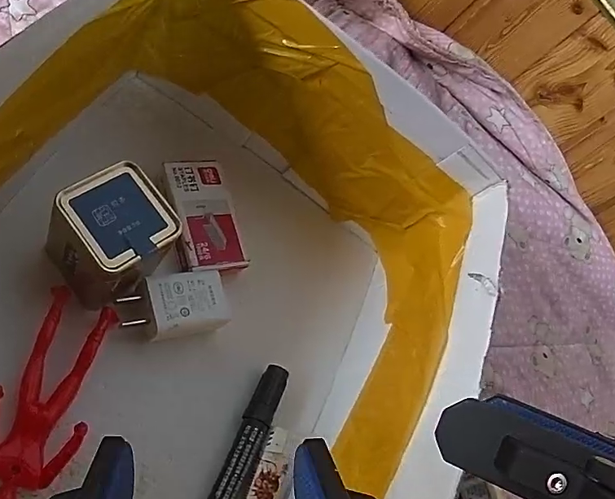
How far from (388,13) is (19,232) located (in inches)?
16.82

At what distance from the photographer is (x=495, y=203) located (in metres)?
0.273

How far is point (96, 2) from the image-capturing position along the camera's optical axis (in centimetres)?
18.7

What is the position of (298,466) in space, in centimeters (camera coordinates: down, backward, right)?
(5.1, -11.1, -0.1)

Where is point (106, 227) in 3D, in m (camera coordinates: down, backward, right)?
(-0.011, -0.209, -0.088)

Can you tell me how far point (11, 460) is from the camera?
0.174 m

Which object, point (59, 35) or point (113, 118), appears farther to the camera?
point (113, 118)

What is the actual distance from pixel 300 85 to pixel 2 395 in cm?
23.2

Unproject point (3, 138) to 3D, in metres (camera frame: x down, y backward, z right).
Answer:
(-0.053, -0.185, -0.128)

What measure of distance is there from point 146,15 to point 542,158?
437mm

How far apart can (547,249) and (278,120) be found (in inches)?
13.60

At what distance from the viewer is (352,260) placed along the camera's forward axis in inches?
13.75

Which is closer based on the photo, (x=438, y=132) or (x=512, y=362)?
(x=438, y=132)

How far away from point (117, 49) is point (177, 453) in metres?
0.223

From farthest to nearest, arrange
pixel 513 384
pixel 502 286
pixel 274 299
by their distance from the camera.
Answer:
pixel 502 286
pixel 513 384
pixel 274 299

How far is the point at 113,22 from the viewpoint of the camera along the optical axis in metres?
0.218

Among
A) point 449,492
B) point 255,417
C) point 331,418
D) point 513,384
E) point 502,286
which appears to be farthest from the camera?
point 502,286

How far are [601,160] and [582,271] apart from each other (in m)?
0.131

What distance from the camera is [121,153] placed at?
28.2cm

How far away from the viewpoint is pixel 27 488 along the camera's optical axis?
17.5 centimetres

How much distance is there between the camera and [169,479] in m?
0.222

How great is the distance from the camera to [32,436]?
18.5 centimetres

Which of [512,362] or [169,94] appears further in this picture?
[512,362]
